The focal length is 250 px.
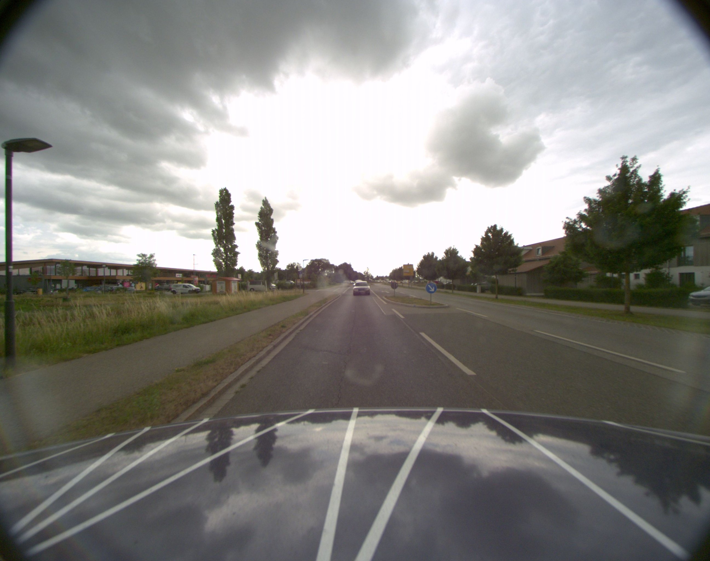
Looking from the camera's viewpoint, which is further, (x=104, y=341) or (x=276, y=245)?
(x=276, y=245)

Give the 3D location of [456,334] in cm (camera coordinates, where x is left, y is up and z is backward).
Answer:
(-287, -147, -715)

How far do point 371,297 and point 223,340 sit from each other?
54.5 ft

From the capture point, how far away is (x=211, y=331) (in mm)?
8680

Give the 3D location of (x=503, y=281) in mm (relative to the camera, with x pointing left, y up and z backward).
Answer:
(-20455, 225, -34600)

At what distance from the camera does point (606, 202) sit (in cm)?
1155

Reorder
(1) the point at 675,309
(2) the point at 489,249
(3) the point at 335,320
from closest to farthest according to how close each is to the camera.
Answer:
1. (3) the point at 335,320
2. (1) the point at 675,309
3. (2) the point at 489,249

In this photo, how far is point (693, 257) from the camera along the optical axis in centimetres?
2593

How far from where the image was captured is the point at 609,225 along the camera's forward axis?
11.7 meters

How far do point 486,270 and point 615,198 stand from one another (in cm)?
1204

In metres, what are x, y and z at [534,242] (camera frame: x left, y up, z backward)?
(-41.22, 9.36, -57.67)

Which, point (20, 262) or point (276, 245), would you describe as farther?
point (20, 262)

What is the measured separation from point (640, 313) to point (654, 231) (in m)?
4.97

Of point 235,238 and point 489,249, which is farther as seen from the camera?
point 235,238

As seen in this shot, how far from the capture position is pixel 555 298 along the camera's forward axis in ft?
80.2

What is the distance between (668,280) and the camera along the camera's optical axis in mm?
26581

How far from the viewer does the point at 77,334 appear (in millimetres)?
6253

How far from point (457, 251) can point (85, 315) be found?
36.9 meters

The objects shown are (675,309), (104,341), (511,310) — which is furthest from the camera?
(675,309)

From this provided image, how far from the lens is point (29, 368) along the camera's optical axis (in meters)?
4.83

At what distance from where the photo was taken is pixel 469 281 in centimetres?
5173

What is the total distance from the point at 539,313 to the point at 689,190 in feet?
26.3

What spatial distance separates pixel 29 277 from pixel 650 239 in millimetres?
101951
